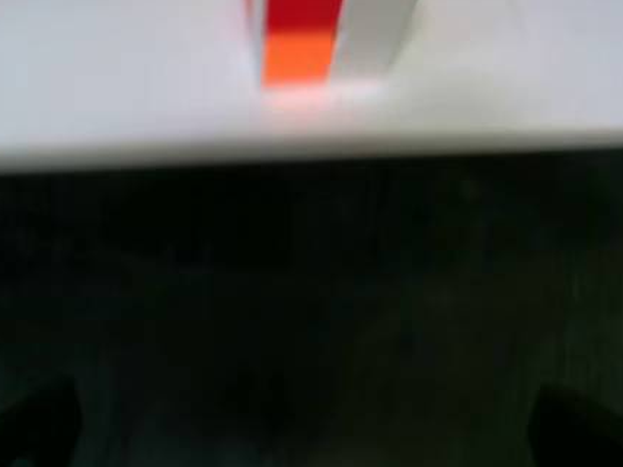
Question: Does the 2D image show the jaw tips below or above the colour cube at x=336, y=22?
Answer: Below

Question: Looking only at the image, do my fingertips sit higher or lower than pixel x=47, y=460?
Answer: Higher

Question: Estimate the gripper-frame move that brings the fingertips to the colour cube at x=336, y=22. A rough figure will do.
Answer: Right: 9 millimeters, up: 61 millimeters, forward: 108 millimeters

